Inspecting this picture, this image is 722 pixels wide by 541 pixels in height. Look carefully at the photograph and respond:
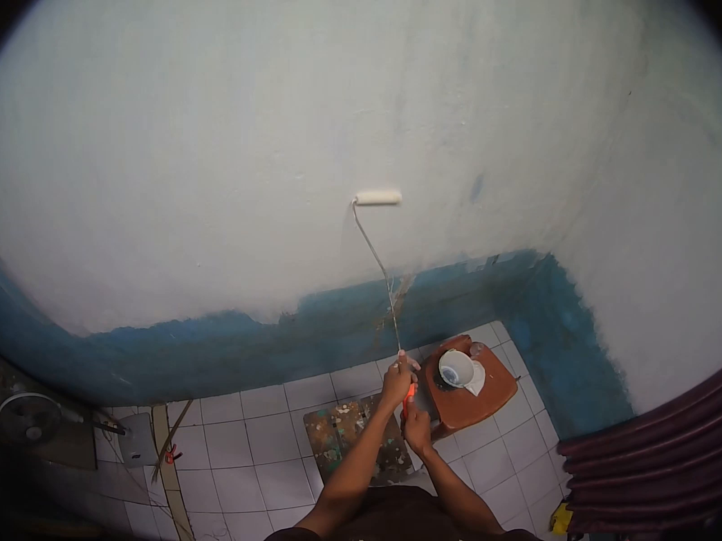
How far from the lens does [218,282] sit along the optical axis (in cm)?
72.9

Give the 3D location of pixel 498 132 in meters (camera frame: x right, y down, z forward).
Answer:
(0.351, -0.358, 0.587)

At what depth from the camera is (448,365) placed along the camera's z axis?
4.157 ft

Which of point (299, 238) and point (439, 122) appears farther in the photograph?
point (299, 238)

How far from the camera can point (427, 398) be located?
129.3cm

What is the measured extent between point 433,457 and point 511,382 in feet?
3.09

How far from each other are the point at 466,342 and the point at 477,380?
0.716ft

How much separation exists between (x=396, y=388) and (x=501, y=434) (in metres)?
1.40

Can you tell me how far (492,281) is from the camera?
1.29 metres

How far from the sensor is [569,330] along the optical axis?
1.21m

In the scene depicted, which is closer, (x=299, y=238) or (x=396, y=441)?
(x=299, y=238)

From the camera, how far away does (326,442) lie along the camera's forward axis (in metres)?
0.77

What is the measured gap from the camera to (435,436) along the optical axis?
3.747 feet

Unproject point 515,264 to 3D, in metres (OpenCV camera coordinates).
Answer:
(0.757, -0.035, 1.216)

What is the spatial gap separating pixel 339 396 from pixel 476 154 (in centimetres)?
142.7

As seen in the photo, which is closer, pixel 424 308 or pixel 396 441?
pixel 396 441

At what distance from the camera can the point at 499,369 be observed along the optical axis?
1.22m

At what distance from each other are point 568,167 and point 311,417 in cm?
123.5

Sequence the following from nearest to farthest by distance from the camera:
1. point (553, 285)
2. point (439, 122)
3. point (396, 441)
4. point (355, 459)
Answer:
point (355, 459) < point (439, 122) < point (396, 441) < point (553, 285)

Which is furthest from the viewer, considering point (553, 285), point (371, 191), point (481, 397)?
point (553, 285)

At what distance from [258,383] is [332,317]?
69.3 centimetres

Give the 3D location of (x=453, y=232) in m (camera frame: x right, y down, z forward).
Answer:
(0.306, -0.127, 0.876)

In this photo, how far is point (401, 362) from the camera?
586mm
